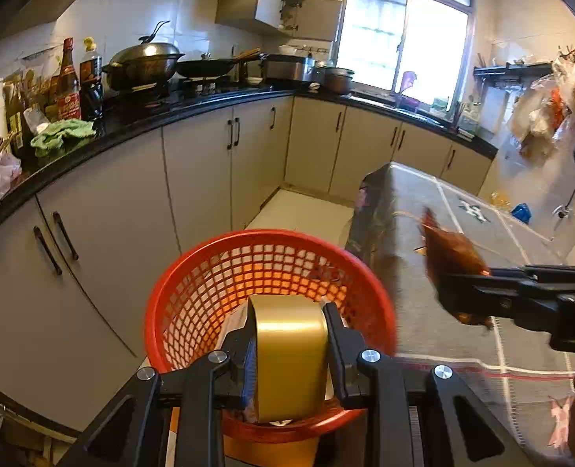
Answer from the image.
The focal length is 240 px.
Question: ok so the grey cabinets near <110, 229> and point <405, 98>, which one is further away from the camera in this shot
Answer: point <405, 98>

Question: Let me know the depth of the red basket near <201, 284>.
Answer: 0.24 m

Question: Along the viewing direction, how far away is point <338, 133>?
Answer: 1.49 m

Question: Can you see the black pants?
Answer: no

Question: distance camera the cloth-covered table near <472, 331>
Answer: 0.18 m

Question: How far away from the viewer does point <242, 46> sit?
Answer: 1.46 m

